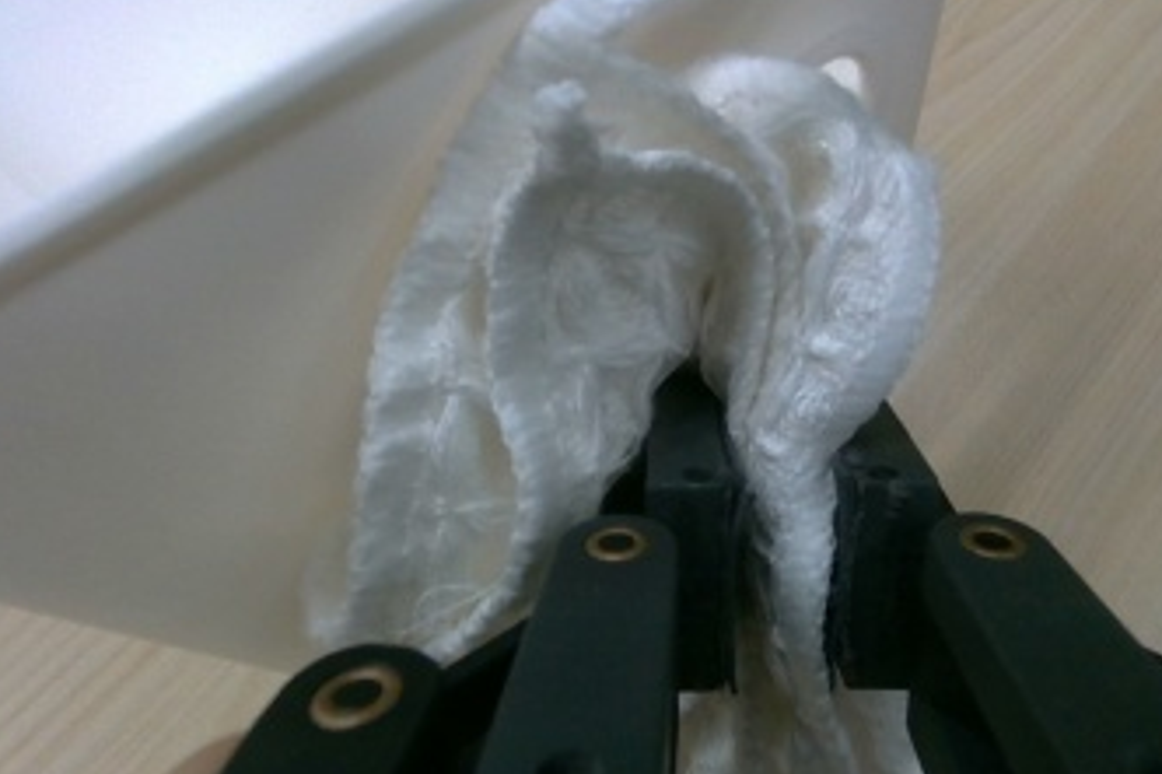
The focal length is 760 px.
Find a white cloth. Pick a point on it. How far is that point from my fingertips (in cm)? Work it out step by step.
Where the fingertips would meet: pixel (761, 418), depth ≈ 11.4 cm
White cloth: pixel (677, 215), depth ≈ 8.7 cm
Ahead = object depth - fingertip depth = 8.7 - 11.4 = -2.7 cm
Right of the fingertips ≈ -1.2 cm
Down from the fingertips ≈ -2.5 cm
Distance = √(ahead² + right² + down²) = √((-2.7)² + (-1.2)² + (-2.5)²) = 3.9 cm
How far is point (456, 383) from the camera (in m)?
0.09
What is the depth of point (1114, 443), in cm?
18.7
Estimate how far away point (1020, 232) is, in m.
0.22
